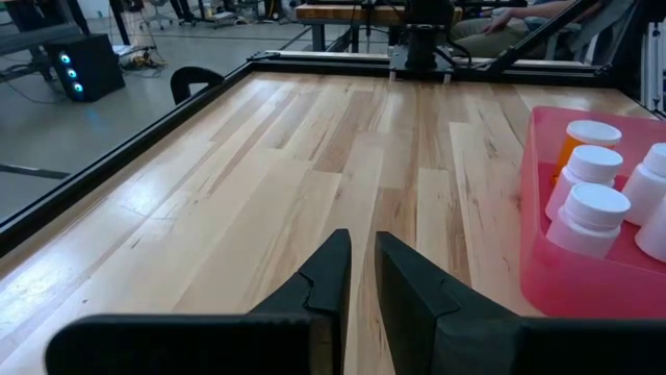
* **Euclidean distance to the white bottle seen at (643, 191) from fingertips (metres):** 0.345
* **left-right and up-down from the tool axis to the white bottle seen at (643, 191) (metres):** 0.278 to the right; 0.051 down
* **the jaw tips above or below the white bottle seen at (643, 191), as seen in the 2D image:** below
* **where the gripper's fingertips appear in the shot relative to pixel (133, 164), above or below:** below
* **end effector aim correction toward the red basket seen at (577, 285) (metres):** 0.147 to the right; 0.077 down
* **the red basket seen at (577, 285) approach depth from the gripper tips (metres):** 0.087
